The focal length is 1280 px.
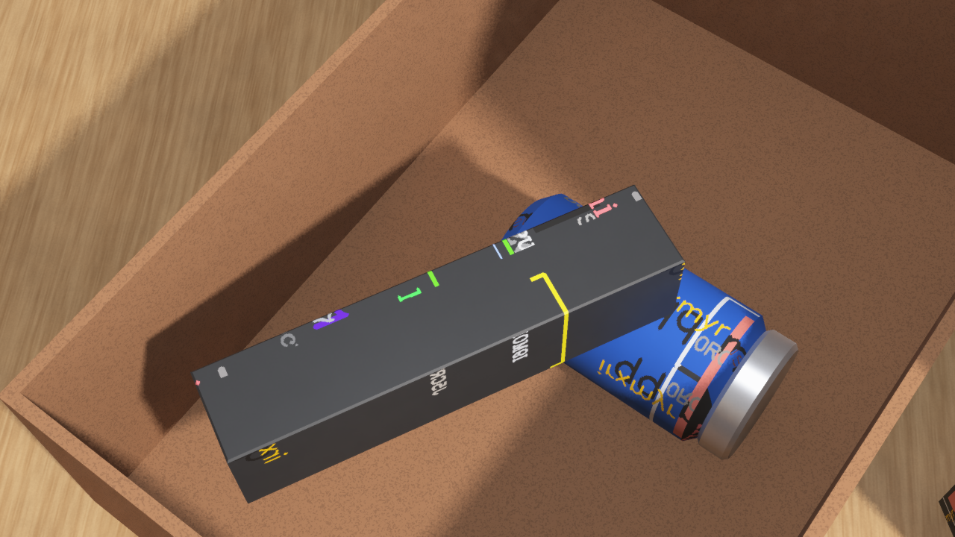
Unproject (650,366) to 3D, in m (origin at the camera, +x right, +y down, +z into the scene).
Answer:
(0.071, 0.040, 0.521)

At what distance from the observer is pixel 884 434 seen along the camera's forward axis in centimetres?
43.8

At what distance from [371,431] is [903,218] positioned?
0.291 meters

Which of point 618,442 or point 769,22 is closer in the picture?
point 618,442

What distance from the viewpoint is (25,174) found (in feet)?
2.098

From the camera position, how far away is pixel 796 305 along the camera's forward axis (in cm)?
59.2

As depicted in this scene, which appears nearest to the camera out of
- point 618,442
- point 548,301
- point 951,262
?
point 548,301

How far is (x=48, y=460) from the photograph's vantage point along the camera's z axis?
56.8cm

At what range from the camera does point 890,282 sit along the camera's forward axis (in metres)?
0.597

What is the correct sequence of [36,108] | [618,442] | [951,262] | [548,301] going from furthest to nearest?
1. [36,108]
2. [951,262]
3. [618,442]
4. [548,301]

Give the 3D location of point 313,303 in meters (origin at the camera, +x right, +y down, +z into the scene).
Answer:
(-0.077, 0.017, 0.598)

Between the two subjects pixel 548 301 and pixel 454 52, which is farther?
pixel 454 52

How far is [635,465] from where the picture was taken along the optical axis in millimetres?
557

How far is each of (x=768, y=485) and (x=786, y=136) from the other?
183mm

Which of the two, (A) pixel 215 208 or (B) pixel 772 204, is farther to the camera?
(B) pixel 772 204

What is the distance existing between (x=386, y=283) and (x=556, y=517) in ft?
0.452

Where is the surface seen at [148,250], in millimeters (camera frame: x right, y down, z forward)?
(-124, -7, 479)

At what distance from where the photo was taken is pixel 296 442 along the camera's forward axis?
460 mm

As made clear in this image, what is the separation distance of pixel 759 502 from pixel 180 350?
25.5cm

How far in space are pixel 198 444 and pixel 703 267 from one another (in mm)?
246

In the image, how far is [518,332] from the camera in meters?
0.471

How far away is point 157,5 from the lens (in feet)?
2.261

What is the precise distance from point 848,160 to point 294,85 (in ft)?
0.929
